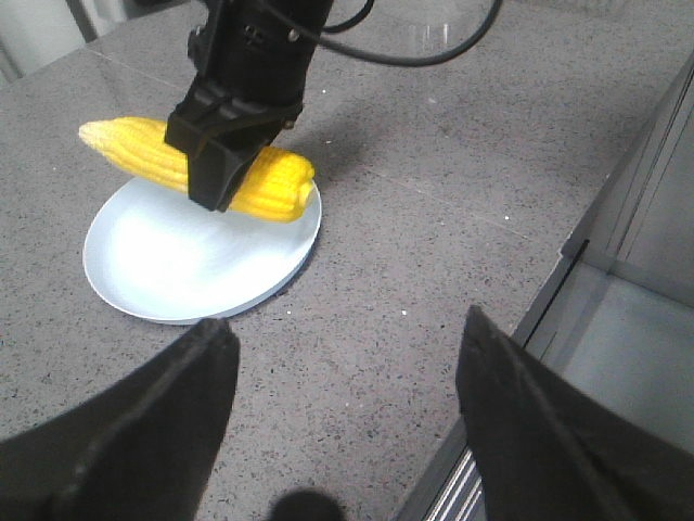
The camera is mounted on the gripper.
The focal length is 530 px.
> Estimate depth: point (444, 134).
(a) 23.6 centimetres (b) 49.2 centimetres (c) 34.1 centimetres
b
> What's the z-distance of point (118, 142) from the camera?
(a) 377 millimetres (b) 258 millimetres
a
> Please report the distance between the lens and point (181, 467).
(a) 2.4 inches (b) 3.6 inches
b
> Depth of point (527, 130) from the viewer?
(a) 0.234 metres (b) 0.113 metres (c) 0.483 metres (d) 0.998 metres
c
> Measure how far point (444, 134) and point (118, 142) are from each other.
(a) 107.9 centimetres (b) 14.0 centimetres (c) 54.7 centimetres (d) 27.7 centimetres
d
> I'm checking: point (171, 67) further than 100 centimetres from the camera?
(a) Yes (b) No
b
